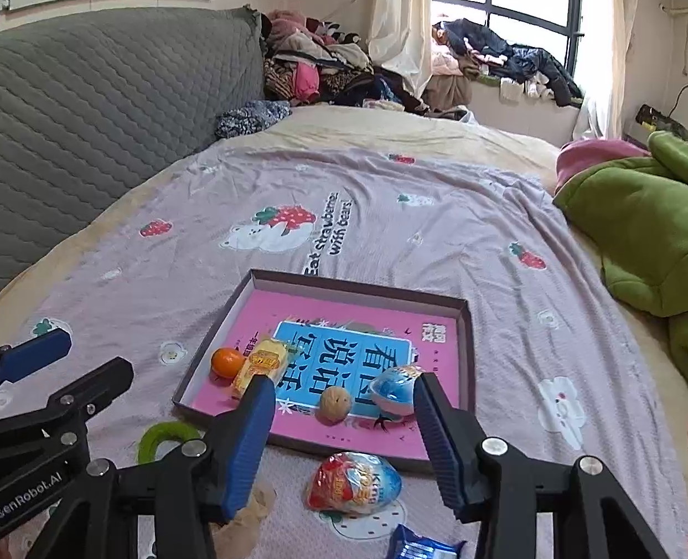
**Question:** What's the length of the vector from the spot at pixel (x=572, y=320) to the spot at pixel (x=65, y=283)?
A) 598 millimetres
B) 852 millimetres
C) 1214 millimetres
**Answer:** B

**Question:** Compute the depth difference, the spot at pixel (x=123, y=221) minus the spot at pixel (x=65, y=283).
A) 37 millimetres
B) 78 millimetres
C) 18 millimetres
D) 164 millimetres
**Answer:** D

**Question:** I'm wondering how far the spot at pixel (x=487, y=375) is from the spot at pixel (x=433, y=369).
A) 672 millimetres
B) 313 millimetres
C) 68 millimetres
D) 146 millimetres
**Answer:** C

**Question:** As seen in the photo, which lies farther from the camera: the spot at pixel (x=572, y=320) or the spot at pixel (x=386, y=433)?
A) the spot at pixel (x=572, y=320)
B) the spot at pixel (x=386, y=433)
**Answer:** A

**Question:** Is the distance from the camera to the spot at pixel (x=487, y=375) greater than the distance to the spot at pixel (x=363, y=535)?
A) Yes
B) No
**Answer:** A

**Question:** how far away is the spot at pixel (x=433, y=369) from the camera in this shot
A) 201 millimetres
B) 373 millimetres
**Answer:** B

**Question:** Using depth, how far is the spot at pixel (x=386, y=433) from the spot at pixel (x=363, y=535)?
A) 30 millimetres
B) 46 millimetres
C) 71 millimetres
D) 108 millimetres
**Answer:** D

